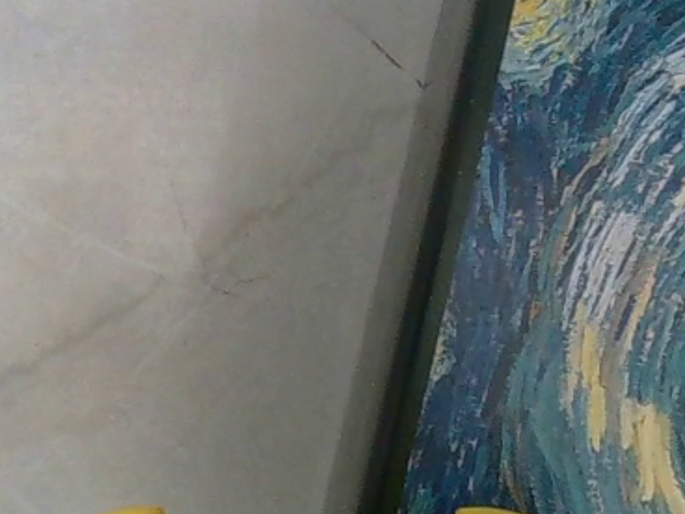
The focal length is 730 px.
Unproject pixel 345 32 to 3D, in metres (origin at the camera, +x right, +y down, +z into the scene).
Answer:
(0.001, -0.052, 0.170)

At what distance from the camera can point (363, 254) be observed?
0.174 meters

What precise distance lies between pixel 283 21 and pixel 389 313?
0.236ft

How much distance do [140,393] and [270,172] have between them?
2.23 inches

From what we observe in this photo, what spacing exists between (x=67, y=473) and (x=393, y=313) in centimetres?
8.2

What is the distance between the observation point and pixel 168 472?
0.159 meters

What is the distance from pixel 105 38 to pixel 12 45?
1.8cm

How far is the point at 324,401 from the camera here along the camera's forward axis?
0.171m

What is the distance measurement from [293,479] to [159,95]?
0.092 m

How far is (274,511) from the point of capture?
16.8 centimetres

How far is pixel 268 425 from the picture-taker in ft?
0.547

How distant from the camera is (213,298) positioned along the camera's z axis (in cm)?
16.1

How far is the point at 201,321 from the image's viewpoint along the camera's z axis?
6.31 inches

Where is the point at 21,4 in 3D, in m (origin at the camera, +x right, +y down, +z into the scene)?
(-0.065, -0.051, 0.145)

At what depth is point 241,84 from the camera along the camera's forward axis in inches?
6.36

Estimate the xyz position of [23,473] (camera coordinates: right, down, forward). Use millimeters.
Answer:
(-67, 45, 148)

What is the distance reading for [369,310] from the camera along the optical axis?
0.175m
